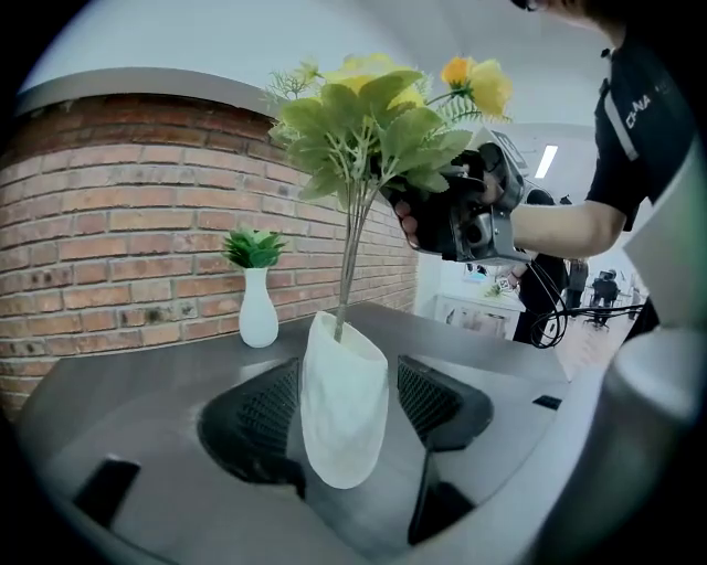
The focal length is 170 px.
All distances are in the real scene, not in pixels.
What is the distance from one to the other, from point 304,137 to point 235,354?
1.497 ft

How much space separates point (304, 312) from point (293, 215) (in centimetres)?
35.7

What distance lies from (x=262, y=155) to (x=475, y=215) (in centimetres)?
59.1

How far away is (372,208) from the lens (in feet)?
2.716

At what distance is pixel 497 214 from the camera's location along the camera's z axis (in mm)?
125

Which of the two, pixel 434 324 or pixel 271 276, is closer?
pixel 271 276

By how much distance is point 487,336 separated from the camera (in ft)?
1.592

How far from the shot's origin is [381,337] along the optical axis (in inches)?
19.63

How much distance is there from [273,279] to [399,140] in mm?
522

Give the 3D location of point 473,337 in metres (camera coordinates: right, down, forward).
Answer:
(0.415, 0.197, 0.487)

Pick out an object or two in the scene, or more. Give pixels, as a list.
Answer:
- white vase (341, 441)

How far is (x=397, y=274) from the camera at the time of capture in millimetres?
1099

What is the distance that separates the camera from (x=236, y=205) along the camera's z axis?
39.7cm

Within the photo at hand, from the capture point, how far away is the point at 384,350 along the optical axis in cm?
42.6

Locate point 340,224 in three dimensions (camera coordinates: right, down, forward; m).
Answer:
(-0.053, -0.239, 0.690)

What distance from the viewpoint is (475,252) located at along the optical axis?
151 mm

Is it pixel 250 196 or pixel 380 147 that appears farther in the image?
pixel 250 196

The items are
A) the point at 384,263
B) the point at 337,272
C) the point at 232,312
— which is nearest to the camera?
the point at 232,312
